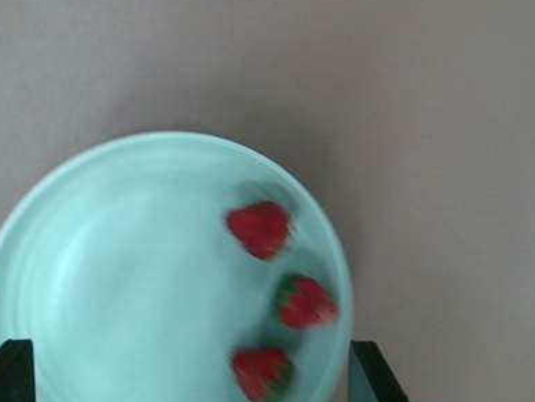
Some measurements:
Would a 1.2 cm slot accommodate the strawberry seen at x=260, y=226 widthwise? no
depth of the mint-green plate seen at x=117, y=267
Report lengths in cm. 29.3 cm
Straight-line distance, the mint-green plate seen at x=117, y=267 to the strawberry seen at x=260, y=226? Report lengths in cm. 8.2 cm
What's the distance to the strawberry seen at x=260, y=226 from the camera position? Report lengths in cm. 28.2 cm
